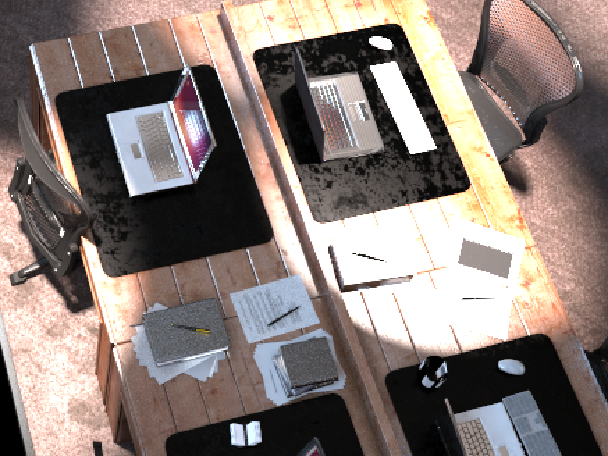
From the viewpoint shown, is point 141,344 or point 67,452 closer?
point 141,344

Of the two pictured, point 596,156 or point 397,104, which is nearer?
point 397,104

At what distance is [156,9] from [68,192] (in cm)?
194

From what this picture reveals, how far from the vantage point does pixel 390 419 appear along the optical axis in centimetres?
458

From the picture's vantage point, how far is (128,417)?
4.51m

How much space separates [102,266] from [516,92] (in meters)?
2.03

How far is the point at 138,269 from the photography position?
4.65 m

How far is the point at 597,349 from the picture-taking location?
17.1 feet

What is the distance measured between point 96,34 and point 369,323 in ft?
5.43

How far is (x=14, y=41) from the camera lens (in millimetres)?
5872

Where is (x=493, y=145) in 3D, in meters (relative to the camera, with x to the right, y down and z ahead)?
(0.82, -0.36, 5.53)

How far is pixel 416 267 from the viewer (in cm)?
488

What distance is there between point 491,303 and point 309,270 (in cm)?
71

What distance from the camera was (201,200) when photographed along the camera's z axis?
4830 millimetres

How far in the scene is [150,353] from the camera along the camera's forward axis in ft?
14.8

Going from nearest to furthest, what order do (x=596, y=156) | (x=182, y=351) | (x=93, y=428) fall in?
(x=182, y=351) < (x=93, y=428) < (x=596, y=156)

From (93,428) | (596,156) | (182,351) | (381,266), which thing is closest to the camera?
(182,351)

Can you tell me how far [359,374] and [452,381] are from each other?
0.38 metres

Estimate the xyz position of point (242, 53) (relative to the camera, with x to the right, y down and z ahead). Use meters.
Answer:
(-0.25, -0.72, 5.08)

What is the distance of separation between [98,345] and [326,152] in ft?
3.95

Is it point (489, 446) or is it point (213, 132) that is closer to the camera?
point (489, 446)

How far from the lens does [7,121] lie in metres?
5.66

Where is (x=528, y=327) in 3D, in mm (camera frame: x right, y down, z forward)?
(850, 380, 4852)
